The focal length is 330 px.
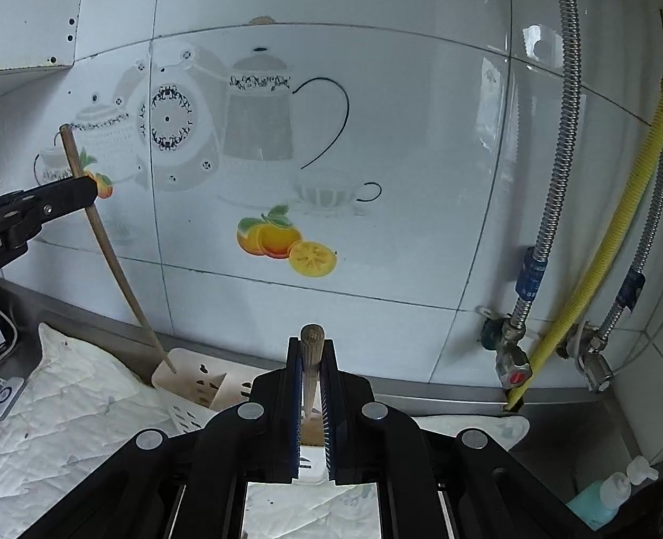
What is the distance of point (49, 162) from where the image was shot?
0.29 m

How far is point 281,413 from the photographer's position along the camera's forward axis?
7.4cm

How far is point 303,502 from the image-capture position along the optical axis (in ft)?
1.03

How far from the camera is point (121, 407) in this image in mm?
379

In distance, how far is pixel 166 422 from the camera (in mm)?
378

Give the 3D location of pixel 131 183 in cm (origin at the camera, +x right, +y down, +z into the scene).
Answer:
(-21.5, -9.3, 29.5)

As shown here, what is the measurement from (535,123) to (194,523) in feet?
1.07

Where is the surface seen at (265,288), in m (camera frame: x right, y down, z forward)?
(-0.069, 0.019, 0.335)

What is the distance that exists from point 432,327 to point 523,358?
0.11 metres

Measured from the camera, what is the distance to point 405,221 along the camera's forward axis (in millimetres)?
285

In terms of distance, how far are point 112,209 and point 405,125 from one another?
0.33 metres

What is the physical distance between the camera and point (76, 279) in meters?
0.37

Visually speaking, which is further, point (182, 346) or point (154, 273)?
point (182, 346)

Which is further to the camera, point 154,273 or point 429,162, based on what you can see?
point 154,273

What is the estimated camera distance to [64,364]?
40.1cm

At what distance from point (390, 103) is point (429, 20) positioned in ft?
0.28

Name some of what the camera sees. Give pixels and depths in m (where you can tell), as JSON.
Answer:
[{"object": "white quilted cloth", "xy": [59, 426], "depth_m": 0.310}, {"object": "blue soap bottle", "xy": [609, 494]}]

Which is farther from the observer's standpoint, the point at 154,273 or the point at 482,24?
the point at 154,273
